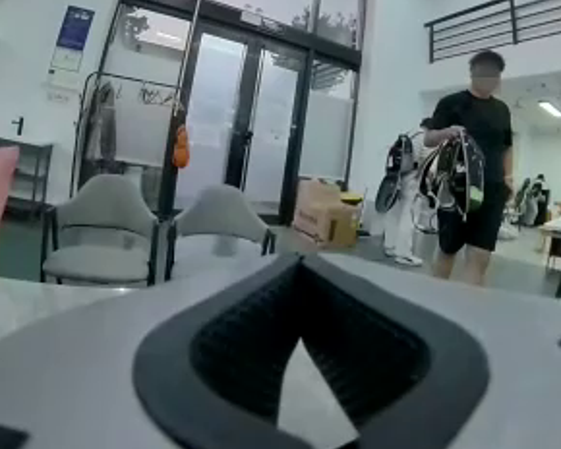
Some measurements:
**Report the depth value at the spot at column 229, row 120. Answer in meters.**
3.458

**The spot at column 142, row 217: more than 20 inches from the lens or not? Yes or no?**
Yes

